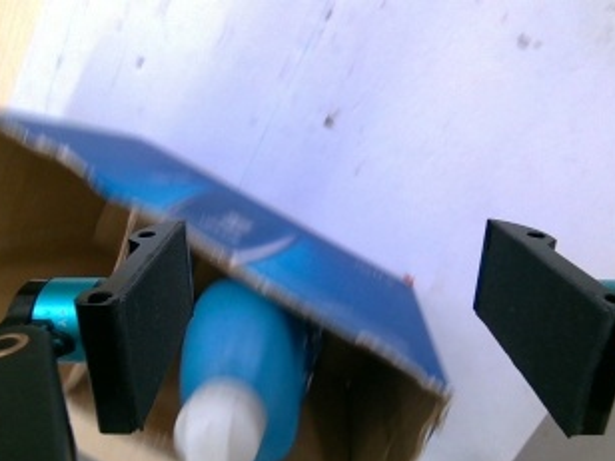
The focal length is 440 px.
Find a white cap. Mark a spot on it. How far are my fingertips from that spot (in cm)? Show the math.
Where the fingertips would meet: at (334, 268), depth ≈ 11.4 cm
White cap: at (218, 428), depth ≈ 14.1 cm
Ahead = object depth - fingertip depth = 14.1 - 11.4 = 2.7 cm
Right of the fingertips ≈ -3.5 cm
Down from the fingertips ≈ 5.4 cm
Straight-line distance = √(ahead² + right² + down²) = √(2.7² + (-3.5)² + 5.4²) = 7.0 cm
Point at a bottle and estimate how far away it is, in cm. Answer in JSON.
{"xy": [248, 346], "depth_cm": 16.9}
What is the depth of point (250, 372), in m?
0.163
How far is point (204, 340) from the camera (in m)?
0.172
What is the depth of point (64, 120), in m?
0.350
